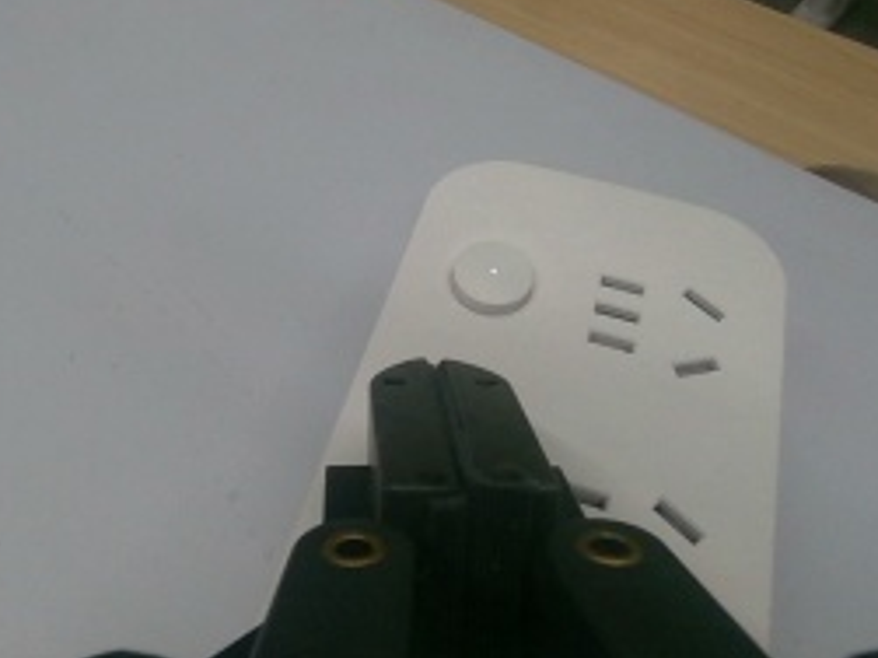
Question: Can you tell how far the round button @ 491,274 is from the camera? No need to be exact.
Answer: Looks like 13 cm.

